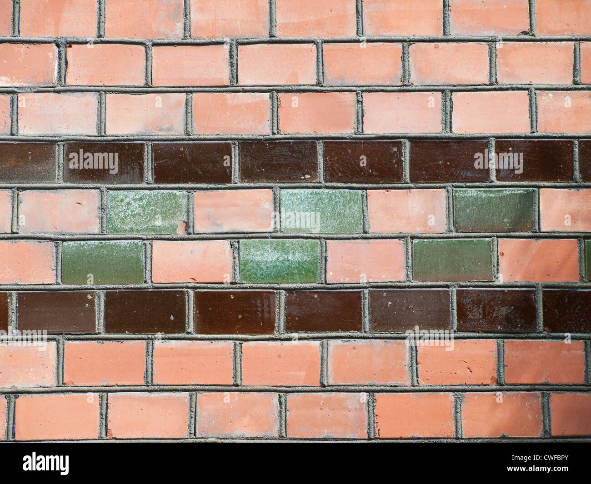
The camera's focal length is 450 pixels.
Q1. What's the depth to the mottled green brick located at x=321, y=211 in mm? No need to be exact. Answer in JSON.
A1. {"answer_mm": 662}

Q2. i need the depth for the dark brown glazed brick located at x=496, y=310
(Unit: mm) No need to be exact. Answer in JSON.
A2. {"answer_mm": 662}

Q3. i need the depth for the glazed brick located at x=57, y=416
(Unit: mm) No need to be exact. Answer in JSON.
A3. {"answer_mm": 663}

